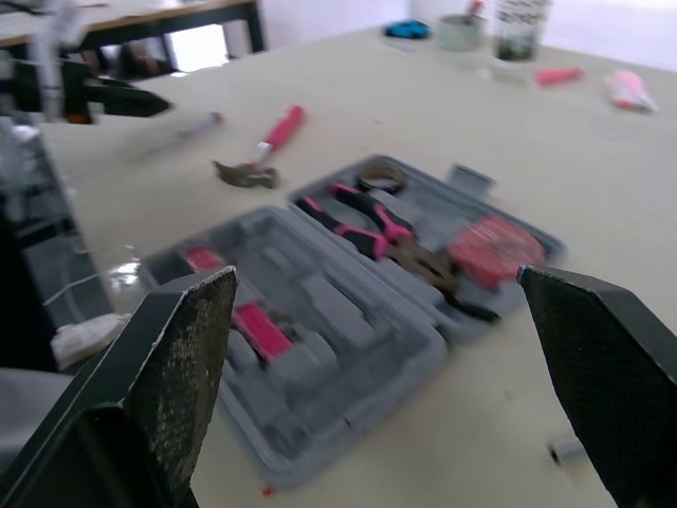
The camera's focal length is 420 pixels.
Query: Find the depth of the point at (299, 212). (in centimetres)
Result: 33.4cm
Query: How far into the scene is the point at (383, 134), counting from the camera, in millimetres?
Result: 468mm
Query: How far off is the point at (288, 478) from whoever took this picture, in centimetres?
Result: 19.0cm
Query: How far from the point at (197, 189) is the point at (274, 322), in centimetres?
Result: 21.3cm
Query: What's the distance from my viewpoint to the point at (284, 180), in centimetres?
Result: 40.9cm
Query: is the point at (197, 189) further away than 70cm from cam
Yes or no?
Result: no
